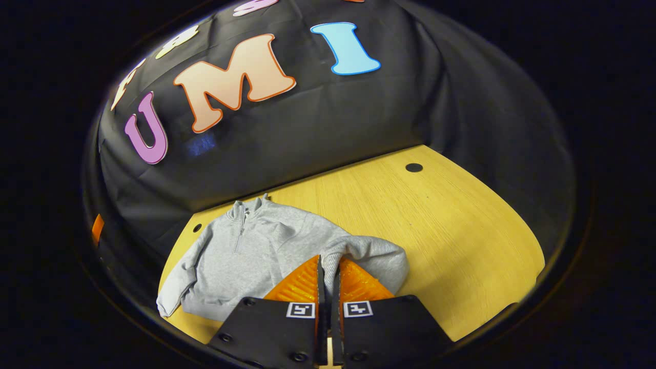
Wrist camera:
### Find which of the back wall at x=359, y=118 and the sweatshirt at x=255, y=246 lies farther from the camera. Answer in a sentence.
Seen from the camera, of the back wall at x=359, y=118 and the sweatshirt at x=255, y=246 the further one is the back wall.

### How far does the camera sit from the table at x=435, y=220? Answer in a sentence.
From the look of it, the table at x=435, y=220 is 29.4 centimeters from the camera.

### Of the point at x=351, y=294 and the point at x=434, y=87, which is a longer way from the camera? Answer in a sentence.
Of the point at x=351, y=294 and the point at x=434, y=87, the one with the larger depth is the point at x=434, y=87.

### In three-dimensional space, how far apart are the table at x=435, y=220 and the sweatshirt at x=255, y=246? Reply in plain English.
Straight-line distance, the table at x=435, y=220 to the sweatshirt at x=255, y=246: 41.8 centimeters.

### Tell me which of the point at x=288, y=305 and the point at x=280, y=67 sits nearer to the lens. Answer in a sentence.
Of the point at x=280, y=67 and the point at x=288, y=305, the one nearer the lens is the point at x=288, y=305.

